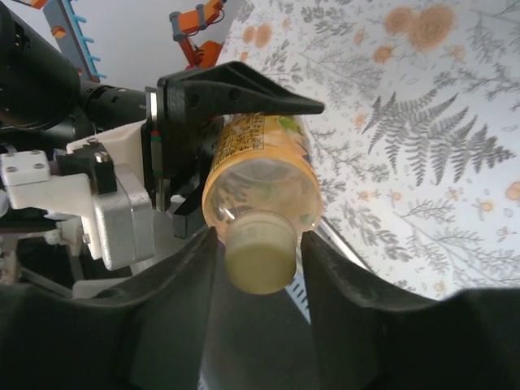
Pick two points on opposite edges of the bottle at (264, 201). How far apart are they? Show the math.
Physical span ≈ 5.7 cm
Edge pixels: (204, 216), (319, 188)
Span in pixels = sqrt((319 - 204)^2 + (216 - 188)^2) = 118 px
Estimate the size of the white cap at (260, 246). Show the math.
Physical span ≈ 3.4 cm
Edge pixels: (259, 293), (262, 211)
Span in pixels = sqrt((262 - 259)^2 + (293 - 211)^2) = 82 px
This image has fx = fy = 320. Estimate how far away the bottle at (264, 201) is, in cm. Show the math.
Distance = focal length * physical span / span in pixels = 320 * 5.7 / 118 = 15.5 cm
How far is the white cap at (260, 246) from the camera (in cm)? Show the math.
Distance = focal length * physical span / span in pixels = 320 * 3.4 / 82 = 13.3 cm
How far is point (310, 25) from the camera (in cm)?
46.9
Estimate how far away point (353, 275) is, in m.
0.09
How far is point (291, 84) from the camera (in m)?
0.50
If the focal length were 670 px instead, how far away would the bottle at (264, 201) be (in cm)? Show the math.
Distance = focal length * physical span / span in pixels = 670 * 5.7 / 118 = 32.4 cm
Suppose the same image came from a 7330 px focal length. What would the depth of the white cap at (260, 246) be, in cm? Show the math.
Distance = focal length * physical span / span in pixels = 7330 * 3.4 / 82 = 303.9 cm
